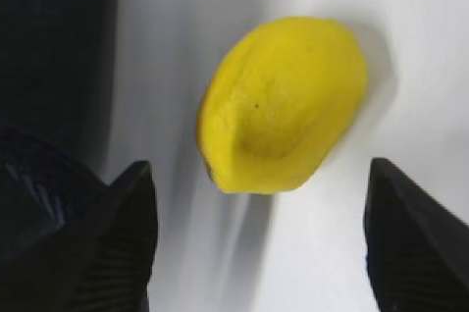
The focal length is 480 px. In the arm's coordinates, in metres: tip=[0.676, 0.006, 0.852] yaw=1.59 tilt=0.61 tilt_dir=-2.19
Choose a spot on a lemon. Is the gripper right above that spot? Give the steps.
Lemon: at (282, 104)
Spot straight below the gripper: (308, 164)
Gap right in the picture: about -0.004 m
Gap up in the picture: about 0.020 m
Picture right, in the arm's axes = (cos(yaw), sin(yaw)) = (cos(1.59), sin(1.59)) = (-0.019, 1.000)
Picture up, in the arm's axes = (-sin(yaw), cos(yaw)) = (-1.000, -0.019)
Move = gap right * picture right + gap up * picture up = -0.004 * (-0.019, 1.000) + 0.020 * (-1.000, -0.019) = (-0.020, -0.004) m
New position = tip + move = (0.676, 0.006) + (-0.020, -0.004) = (0.656, 0.002) m
Distance to move = sqrt((-0.020)^2 + (-0.004)^2) = 0.02040 m
Lined up (within 0.02 m)? 0.02040 >= 0.02, so no
